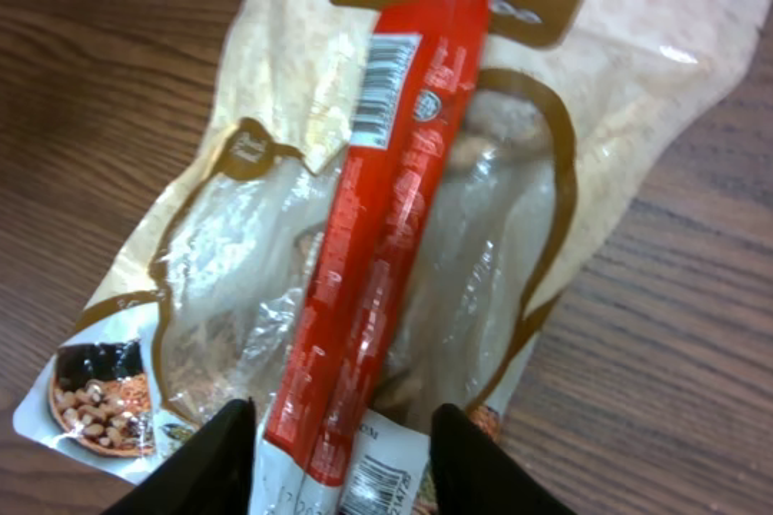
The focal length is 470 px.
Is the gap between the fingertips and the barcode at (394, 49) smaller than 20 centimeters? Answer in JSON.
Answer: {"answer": true}
